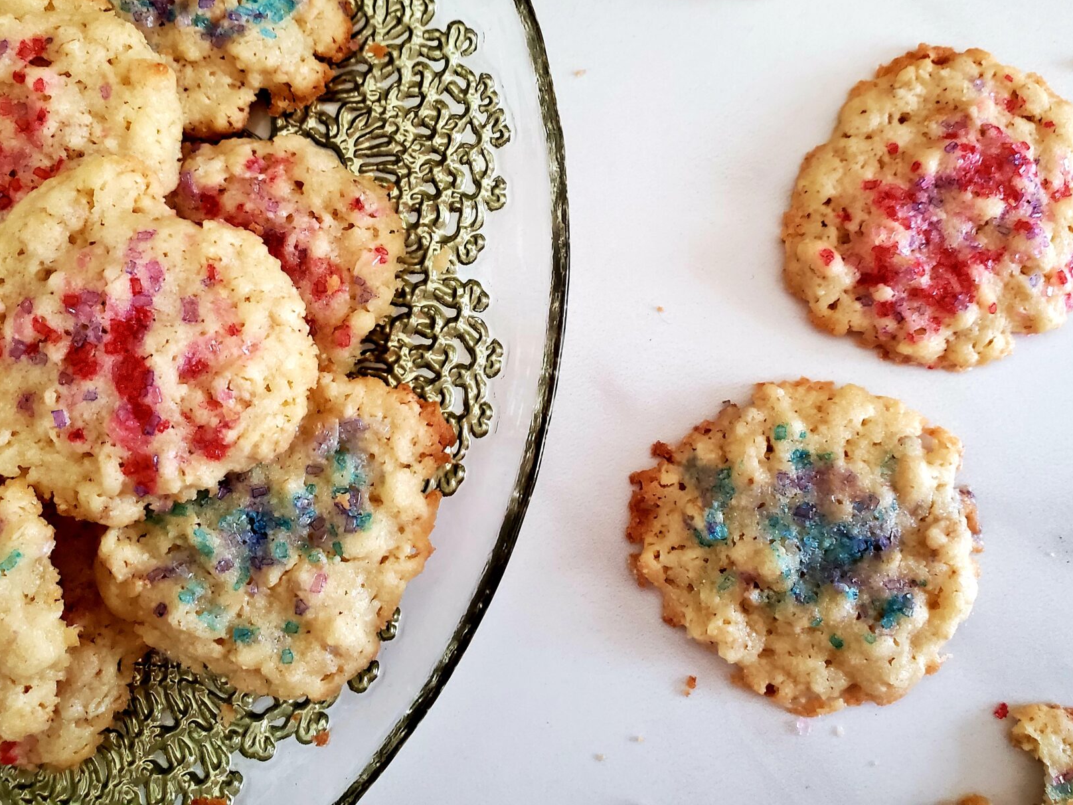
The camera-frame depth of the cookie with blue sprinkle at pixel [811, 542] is 23.4 cm.
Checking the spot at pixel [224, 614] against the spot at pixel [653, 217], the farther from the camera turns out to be the spot at pixel [653, 217].
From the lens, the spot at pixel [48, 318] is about 19.1 cm away.
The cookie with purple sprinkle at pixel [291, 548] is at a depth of 20.2 cm.
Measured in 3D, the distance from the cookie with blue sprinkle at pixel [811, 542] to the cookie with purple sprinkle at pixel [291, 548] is 9.5 cm.
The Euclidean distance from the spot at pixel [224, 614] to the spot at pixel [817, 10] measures 16.3 cm.
